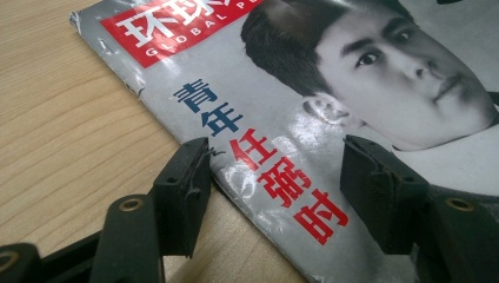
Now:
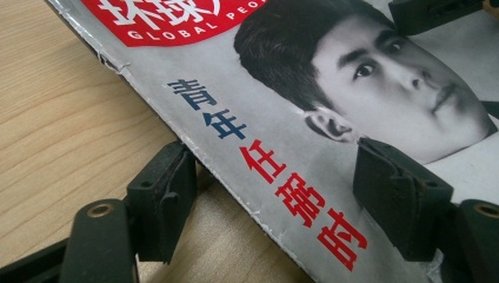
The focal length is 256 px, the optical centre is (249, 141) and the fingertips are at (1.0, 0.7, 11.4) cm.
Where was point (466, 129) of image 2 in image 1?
[469, 118]
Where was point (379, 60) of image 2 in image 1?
[384, 50]
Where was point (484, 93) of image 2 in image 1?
[493, 84]
